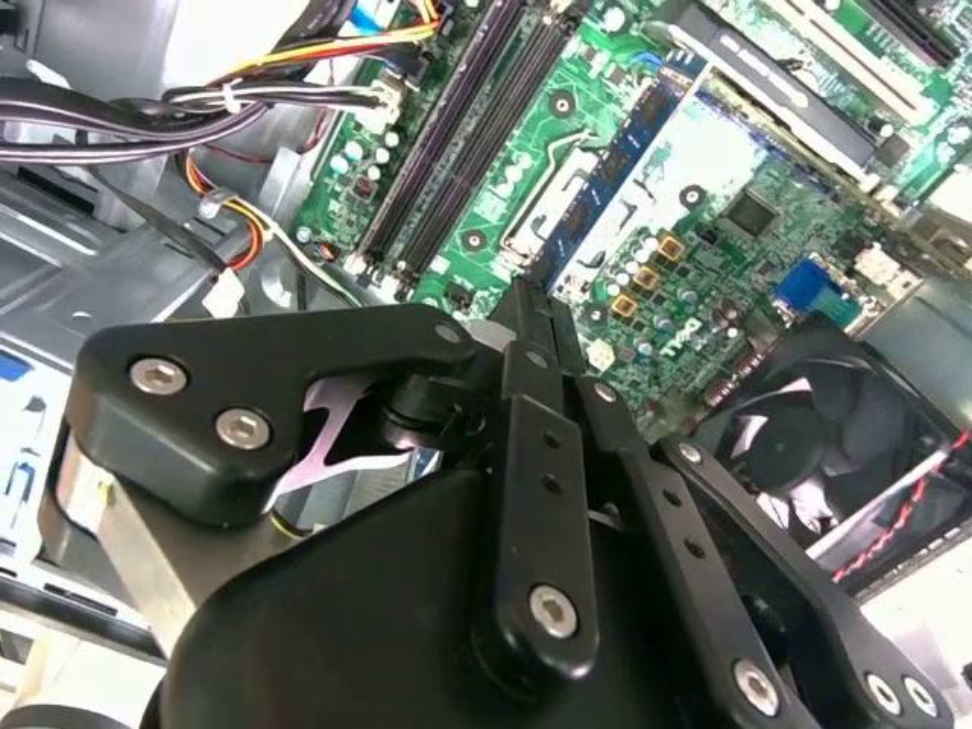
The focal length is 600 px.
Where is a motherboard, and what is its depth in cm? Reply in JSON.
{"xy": [714, 173], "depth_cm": 27.8}
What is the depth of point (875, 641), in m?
0.090
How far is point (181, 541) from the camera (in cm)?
7.0
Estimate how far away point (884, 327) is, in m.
0.268
